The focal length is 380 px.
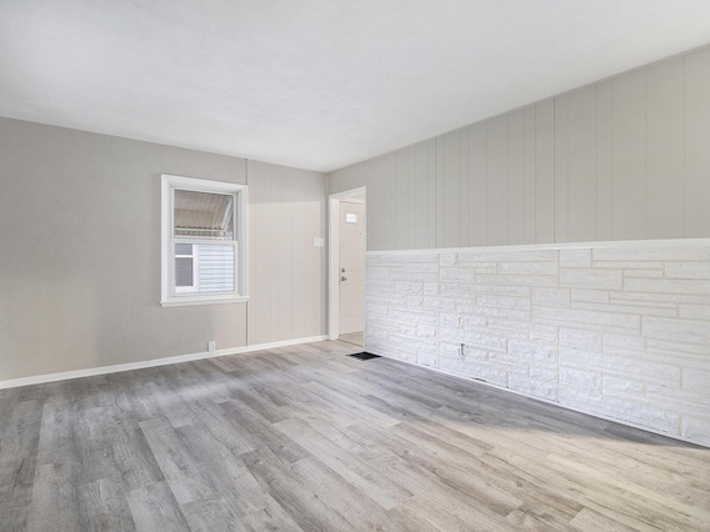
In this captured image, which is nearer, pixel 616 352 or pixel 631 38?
pixel 631 38

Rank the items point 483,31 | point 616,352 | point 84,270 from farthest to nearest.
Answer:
point 84,270, point 616,352, point 483,31

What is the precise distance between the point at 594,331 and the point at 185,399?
11.6 feet

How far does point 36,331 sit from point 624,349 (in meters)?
5.38

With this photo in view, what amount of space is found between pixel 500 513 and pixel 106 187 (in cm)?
476

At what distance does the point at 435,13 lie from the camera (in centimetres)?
217

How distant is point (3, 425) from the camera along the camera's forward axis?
116 inches

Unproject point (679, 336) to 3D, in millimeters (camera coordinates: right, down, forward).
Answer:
(2211, 481, 2541)

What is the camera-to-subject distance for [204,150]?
495 centimetres

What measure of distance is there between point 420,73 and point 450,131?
1373 mm

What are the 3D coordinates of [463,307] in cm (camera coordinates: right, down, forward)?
(114, 44, 399)

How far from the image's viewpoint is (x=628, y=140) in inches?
110

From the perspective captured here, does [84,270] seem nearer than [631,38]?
No

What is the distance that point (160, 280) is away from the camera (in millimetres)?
4643

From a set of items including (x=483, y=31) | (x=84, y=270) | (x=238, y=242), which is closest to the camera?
(x=483, y=31)

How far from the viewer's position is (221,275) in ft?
17.2

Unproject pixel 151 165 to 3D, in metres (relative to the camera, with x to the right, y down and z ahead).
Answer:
(-2.43, -1.20, 4.62)

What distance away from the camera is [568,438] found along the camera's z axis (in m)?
2.60

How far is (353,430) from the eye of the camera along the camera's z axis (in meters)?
2.79

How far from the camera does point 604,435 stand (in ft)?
8.67

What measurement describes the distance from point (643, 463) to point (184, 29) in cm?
385

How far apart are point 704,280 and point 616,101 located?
1.44 metres

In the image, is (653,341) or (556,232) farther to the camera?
(556,232)
